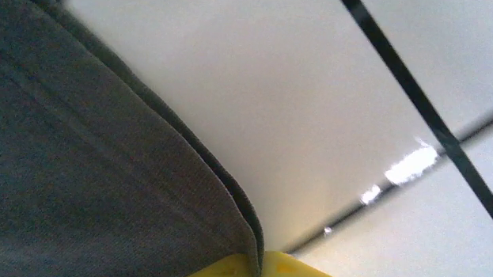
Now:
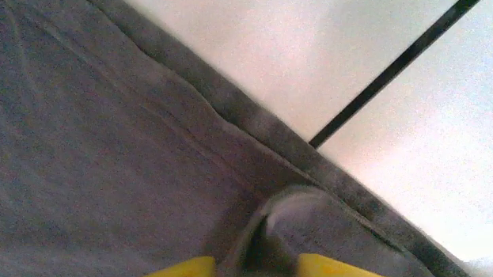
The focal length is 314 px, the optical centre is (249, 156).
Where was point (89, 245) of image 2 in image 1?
out of view
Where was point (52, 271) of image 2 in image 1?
out of view
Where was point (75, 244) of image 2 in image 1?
out of view
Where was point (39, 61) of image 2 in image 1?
out of view
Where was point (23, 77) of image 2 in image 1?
out of view
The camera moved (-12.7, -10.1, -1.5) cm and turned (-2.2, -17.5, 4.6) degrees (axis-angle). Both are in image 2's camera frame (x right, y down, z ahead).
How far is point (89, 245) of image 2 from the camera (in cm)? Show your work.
Same point in image 1: out of view, so can't triangulate
Estimated depth ≈ 17.6 cm
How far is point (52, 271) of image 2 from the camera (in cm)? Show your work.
Same point in image 1: out of view, so can't triangulate
Estimated depth ≈ 19.9 cm
